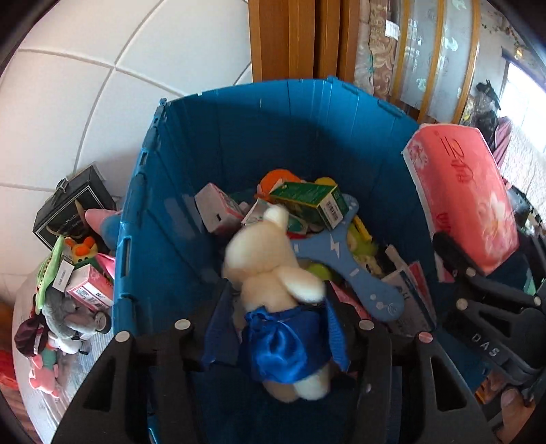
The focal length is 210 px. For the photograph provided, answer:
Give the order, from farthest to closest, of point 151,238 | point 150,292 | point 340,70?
point 340,70 → point 151,238 → point 150,292

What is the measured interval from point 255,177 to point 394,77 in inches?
44.15

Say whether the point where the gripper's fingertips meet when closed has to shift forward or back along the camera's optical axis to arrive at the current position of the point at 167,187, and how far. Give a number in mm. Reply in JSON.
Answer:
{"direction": "forward", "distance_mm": 92}

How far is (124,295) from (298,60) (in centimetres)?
77.2

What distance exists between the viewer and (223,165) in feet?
1.620

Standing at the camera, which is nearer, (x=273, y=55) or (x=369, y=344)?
(x=369, y=344)

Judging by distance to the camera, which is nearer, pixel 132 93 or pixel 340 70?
pixel 132 93

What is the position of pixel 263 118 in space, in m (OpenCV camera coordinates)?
(-0.019, -0.260, 0.443)

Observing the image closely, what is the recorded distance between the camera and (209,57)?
0.487 meters

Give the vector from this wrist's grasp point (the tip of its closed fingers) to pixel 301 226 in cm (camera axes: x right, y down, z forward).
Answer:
(5.1, -4.1, 22.4)

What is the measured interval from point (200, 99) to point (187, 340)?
454 millimetres

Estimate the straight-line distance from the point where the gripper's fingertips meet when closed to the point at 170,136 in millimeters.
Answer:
289

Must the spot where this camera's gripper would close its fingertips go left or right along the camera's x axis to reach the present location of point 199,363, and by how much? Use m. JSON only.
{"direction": "left", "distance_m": 0.027}

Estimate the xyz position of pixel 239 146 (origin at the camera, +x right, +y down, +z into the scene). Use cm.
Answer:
(-7.6, -20.0, 47.4)

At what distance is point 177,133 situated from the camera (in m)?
0.340

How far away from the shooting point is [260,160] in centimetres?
51.7

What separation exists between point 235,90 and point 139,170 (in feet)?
1.090

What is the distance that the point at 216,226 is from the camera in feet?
1.167

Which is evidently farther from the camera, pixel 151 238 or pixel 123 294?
pixel 151 238

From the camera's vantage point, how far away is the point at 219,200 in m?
0.367

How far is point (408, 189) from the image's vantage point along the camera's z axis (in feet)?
0.912

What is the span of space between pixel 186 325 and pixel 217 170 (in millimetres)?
471

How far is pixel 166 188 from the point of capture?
219mm

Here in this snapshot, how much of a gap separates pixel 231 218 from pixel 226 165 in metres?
0.197

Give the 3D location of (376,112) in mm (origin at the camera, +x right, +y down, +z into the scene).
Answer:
(191, -214, 304)

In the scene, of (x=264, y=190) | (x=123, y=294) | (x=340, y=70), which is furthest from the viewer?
(x=340, y=70)

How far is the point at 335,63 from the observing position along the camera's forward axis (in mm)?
607
